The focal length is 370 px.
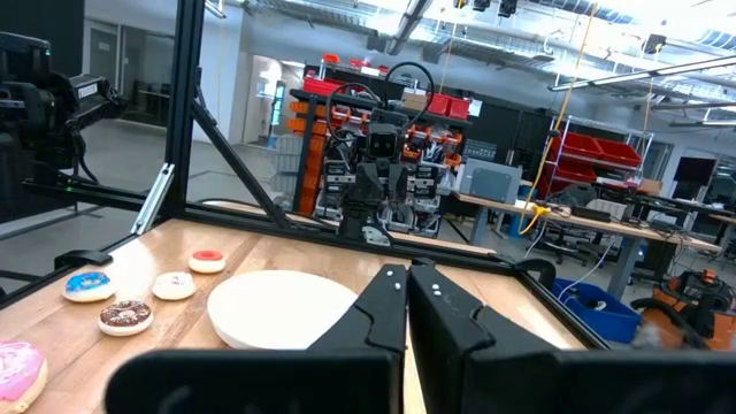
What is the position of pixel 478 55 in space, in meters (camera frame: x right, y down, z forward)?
(1.368, -1.893, 4.600)

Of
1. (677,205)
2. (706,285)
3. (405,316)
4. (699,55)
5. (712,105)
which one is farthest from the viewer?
(712,105)

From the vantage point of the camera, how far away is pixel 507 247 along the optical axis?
10.756 feet

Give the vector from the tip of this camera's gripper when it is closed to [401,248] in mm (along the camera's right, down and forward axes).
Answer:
(58, 65, 661)

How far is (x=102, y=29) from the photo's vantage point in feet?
13.842

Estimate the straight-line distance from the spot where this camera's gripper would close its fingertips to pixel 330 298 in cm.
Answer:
41.0

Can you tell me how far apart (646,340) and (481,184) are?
136.3 cm

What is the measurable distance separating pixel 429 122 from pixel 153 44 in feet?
12.556

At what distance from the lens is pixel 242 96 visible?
15.438 ft

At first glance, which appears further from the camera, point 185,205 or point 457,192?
point 457,192

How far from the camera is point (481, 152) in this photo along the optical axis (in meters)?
3.757

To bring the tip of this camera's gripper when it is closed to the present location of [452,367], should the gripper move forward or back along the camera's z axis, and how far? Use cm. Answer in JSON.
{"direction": "back", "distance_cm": 4.4}

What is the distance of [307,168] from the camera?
2544 millimetres

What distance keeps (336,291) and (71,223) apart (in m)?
2.872

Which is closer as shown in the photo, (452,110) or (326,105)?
(452,110)

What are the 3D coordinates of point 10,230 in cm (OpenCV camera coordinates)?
(-220.5, 13.6, 227.7)

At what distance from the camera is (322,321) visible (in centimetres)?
45.3

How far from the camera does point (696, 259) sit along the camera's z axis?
10.589 feet

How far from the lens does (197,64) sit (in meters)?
0.679

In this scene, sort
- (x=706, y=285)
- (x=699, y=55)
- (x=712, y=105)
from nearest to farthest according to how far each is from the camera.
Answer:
(x=706, y=285)
(x=699, y=55)
(x=712, y=105)

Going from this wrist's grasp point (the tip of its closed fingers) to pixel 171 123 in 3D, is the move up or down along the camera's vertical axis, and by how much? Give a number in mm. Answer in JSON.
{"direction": "up", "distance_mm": 176}

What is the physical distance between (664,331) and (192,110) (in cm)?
268.0

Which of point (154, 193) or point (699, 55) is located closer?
point (154, 193)

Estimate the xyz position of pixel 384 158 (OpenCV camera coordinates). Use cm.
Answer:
(2.6, -8.1, 60.1)

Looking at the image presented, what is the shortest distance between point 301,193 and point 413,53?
3.042 metres

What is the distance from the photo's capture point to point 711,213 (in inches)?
126.92

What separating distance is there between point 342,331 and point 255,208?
82.0 cm
